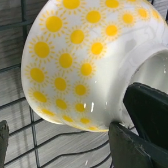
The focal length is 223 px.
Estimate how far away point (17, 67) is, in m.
0.16
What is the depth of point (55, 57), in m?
0.13
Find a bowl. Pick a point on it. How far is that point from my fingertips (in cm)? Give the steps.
Where the fingertips would meet: at (60, 125), depth: about 14.9 cm
Bowl: at (82, 46), depth: about 12.0 cm
Ahead = object depth - fingertip depth = 12.0 - 14.9 = -2.9 cm
Right of the fingertips: about 1.2 cm
Down from the fingertips: about -4.6 cm
Total distance = sqrt(ahead^2 + right^2 + down^2) = sqrt((-2.9)^2 + 1.2^2 + (-4.6)^2) = 5.6 cm
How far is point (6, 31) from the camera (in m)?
0.15
